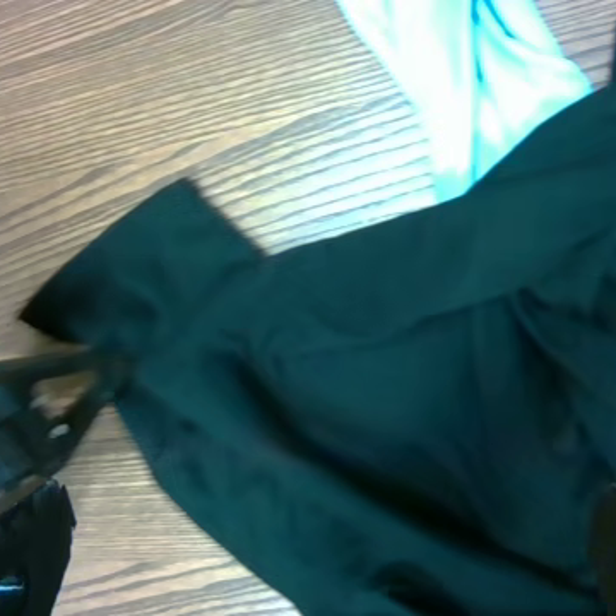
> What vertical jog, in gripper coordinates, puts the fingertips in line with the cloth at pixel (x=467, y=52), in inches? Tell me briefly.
Move the gripper 2.8 inches up.
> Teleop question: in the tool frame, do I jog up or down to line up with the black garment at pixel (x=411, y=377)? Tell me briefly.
Move down.
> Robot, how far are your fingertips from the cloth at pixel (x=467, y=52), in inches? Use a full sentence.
The distance separating the cloth at pixel (x=467, y=52) from the fingertips is 12.5 inches.
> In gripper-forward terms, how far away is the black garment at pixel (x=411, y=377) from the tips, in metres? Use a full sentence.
The approach depth from the fingertips to the black garment at pixel (x=411, y=377) is about 0.219 metres.
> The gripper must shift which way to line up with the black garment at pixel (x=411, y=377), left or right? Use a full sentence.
To grasp the black garment at pixel (x=411, y=377), the jaws have to slide right.
